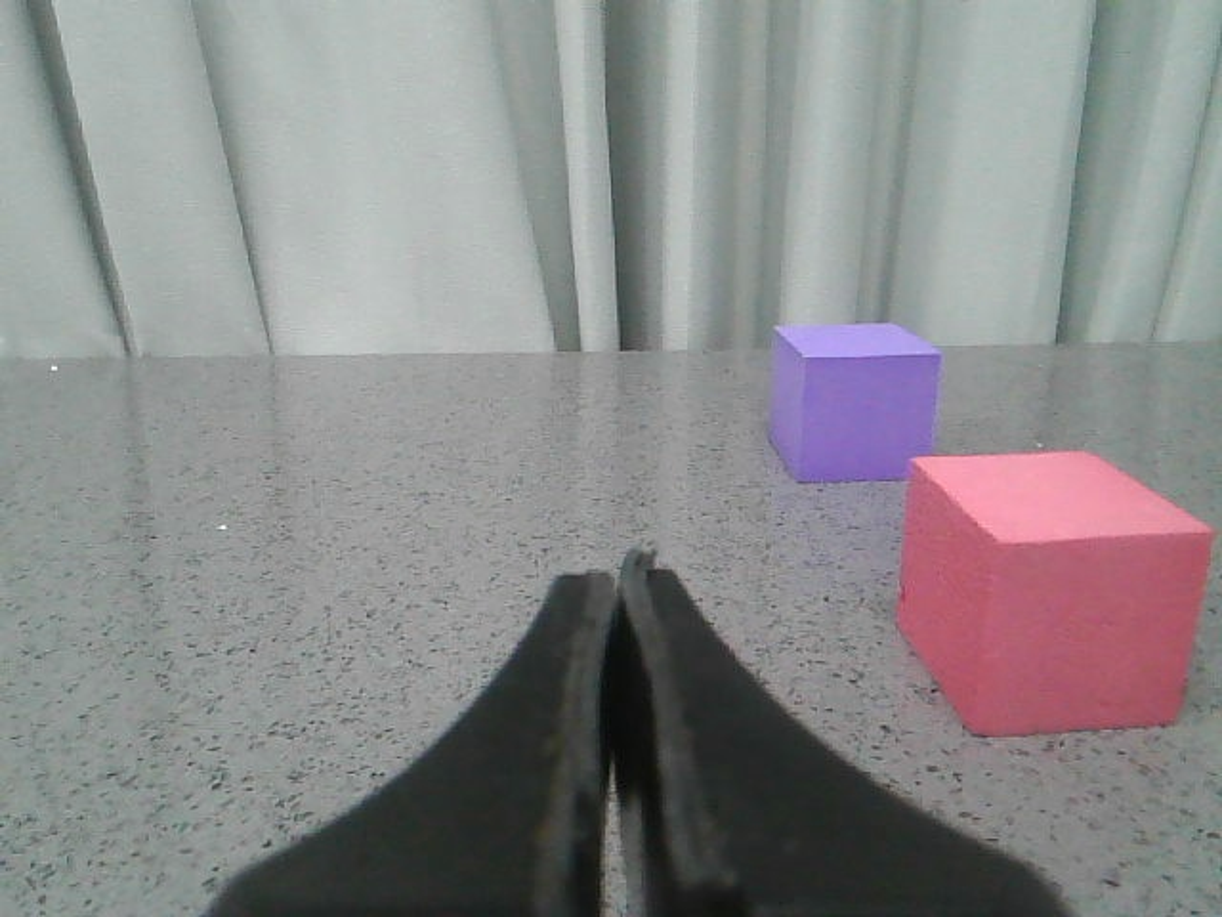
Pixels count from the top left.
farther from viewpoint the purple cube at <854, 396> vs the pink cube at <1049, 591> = purple cube
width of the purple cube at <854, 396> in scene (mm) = 80
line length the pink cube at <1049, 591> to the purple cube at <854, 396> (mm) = 181
